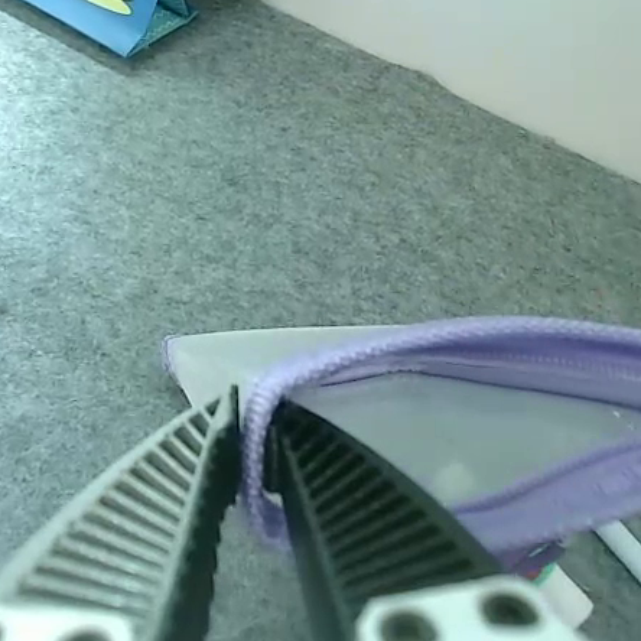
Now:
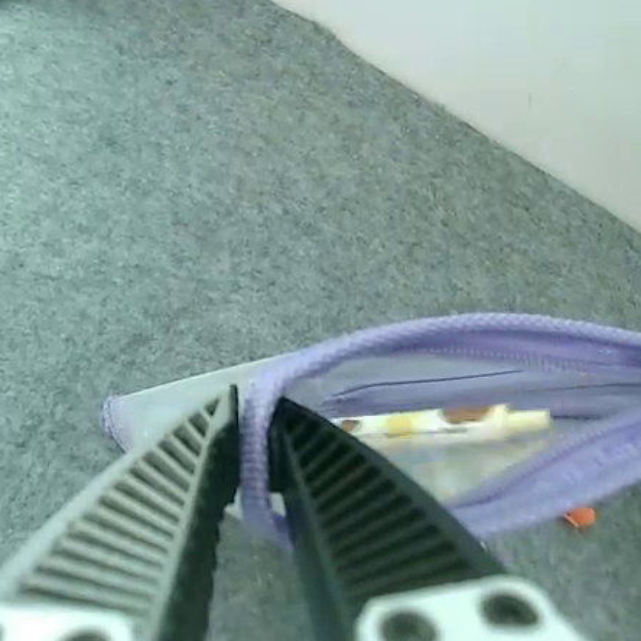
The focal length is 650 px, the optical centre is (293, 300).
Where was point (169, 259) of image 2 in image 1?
[292, 284]
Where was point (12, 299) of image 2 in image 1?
[148, 321]
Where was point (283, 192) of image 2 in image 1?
[399, 223]
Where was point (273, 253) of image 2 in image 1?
[392, 279]
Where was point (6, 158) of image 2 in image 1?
[140, 198]
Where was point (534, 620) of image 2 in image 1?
on the gripper
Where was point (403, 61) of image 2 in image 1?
[508, 99]
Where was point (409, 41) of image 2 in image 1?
[513, 78]
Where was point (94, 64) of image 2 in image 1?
[216, 117]
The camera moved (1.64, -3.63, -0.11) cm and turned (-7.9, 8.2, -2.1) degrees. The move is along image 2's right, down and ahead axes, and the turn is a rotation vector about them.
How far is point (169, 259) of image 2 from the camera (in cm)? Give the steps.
Match in image 1: (292, 284)
Lens distortion: small
Without the rotation = (292, 284) rotated by (7.9, -8.2, 2.1) degrees = (200, 191)
Disparity in y = 191 - 259 = -68 px
Pixels from centre = 191 - 300 = -109 px
Depth = (focal length · move down - pixels from centre · move ahead) / disparity = (650 · (-3.63) - (-109) · (-0.11)) / (-68) = (-2359.5 - 11.99) / (-68) = -2371.49 / (-68) = 34.9 cm
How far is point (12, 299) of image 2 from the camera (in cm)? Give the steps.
Match in image 1: (148, 321)
Lens distortion: small
Without the rotation = (148, 321) rotated by (7.9, -8.2, 2.1) degrees = (46, 223)
Disparity in y = 223 - 299 = -76 px
Pixels from centre = 223 - 300 = -77 px
Depth = (focal length · move down - pixels from centre · move ahead) / disparity = (650 · (-3.63) - (-77) · (-0.11)) / (-76) = (-2359.5 - 8.47) / (-76) = -2367.97 / (-76) = 31.2 cm
